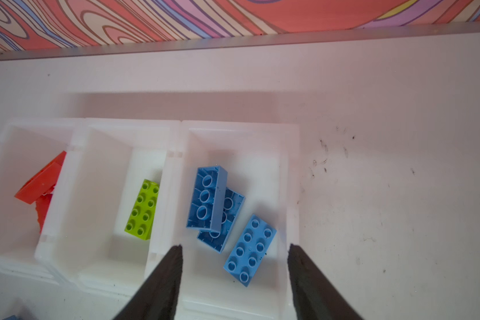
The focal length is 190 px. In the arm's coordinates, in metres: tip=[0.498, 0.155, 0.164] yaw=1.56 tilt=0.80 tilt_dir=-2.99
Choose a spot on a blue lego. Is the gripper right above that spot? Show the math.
Blue lego: at (215, 238)
Spot straight below the gripper: (250, 233)
Error right in the image ≈ -0.041 m
Error up in the image ≈ -0.005 m
Image right, in the arm's axes = (cos(yaw), sin(yaw)) = (cos(1.56), sin(1.56)) = (0.011, 1.000)
Image up, in the arm's axes = (-sin(yaw), cos(yaw)) = (-1.000, 0.011)
Move = error right × image right + error up × image up = -0.041 × (0.011, 1.000) + (-0.005) × (-1.000, 0.011) = (0.005, -0.041) m
Target = tip + move = (0.498, 0.155) + (0.005, -0.041) = (0.503, 0.114) m
Distance to move = √(0.005² + (-0.041)²) = 0.041 m
Lined up (within 0.02 m)? 0.041 ≥ 0.02, so no
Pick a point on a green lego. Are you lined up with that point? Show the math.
Green lego: at (140, 221)
Spot straight below the gripper: (250, 233)
Error right in the image ≈ -0.135 m
Error up in the image ≈ 0.014 m
Image right, in the arm's axes = (cos(yaw), sin(yaw)) = (cos(1.56), sin(1.56)) = (0.011, 1.000)
Image up, in the arm's axes = (-sin(yaw), cos(yaw)) = (-1.000, 0.011)
Move = error right × image right + error up × image up = -0.135 × (0.011, 1.000) + 0.014 × (-1.000, 0.011) = (-0.015, -0.135) m
Target = tip + move = (0.498, 0.155) + (-0.015, -0.135) = (0.483, 0.020) m
Distance to move = √((-0.015)² + (-0.135)²) = 0.136 m
Lined up (within 0.02 m)? 0.136 ≥ 0.02, so no
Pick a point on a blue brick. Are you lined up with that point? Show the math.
Blue brick: at (246, 257)
Spot straight below the gripper: (250, 233)
Error right in the image ≈ -0.006 m
Error up in the image ≈ -0.022 m
Image right, in the arm's axes = (cos(yaw), sin(yaw)) = (cos(1.56), sin(1.56)) = (0.011, 1.000)
Image up, in the arm's axes = (-sin(yaw), cos(yaw)) = (-1.000, 0.011)
Move = error right × image right + error up × image up = -0.006 × (0.011, 1.000) + (-0.022) × (-1.000, 0.011) = (0.022, -0.006) m
Target = tip + move = (0.498, 0.155) + (0.022, -0.006) = (0.520, 0.149) m
Distance to move = √(0.022² + (-0.006)²) = 0.023 m
Lined up (within 0.02 m)? 0.023 ≥ 0.02, so no
